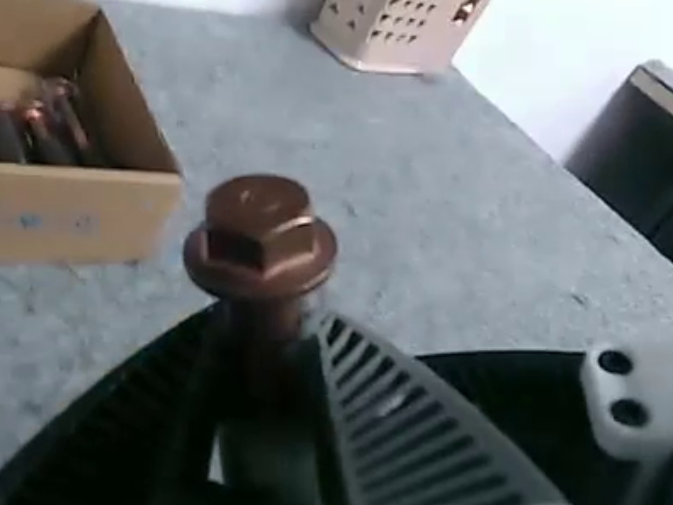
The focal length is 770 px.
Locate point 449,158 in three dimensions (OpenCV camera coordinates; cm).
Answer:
(8.0, -6.7, 54.9)

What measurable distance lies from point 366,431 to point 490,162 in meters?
0.504

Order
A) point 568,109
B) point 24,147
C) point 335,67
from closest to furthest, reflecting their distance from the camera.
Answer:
point 24,147 < point 335,67 < point 568,109

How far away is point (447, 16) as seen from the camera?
59.6 centimetres

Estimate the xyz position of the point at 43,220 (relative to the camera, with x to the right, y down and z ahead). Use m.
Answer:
(-0.113, -0.012, 0.290)

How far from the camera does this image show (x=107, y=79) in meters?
0.374

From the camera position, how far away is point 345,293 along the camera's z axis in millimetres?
385

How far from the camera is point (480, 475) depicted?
3.40 inches

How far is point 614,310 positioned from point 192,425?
441 millimetres

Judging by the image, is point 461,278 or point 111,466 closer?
point 111,466

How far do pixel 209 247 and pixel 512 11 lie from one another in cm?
69.0

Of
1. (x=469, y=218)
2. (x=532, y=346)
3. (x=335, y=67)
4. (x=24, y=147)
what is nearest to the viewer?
(x=24, y=147)

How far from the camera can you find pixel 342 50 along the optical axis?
0.581 meters

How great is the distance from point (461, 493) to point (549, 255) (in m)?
0.447

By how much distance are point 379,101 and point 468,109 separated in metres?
0.106

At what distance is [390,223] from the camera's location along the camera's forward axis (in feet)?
1.473

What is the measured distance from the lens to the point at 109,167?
35.1 centimetres

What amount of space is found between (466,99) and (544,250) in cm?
19.1

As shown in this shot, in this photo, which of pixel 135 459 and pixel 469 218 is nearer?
pixel 135 459

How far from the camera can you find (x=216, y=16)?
547 mm

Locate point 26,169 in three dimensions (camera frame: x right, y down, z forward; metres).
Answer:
(-0.113, -0.030, 0.271)

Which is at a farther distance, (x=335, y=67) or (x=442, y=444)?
(x=335, y=67)

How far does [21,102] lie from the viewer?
349mm
